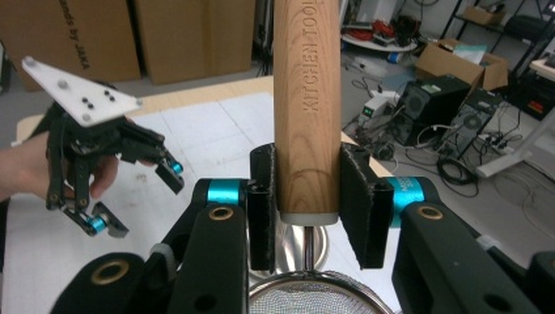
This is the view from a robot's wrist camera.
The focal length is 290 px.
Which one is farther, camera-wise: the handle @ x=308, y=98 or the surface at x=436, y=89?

Looks like the surface at x=436, y=89.

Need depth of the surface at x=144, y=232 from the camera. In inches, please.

15.2 inches or so.

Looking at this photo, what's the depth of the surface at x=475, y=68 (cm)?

About 221.7 centimetres.

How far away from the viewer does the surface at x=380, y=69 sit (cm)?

About 269.0 centimetres from the camera.

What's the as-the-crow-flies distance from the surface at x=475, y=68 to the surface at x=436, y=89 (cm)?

About 96.4 centimetres apart.

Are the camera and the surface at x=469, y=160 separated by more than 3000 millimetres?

Nope.

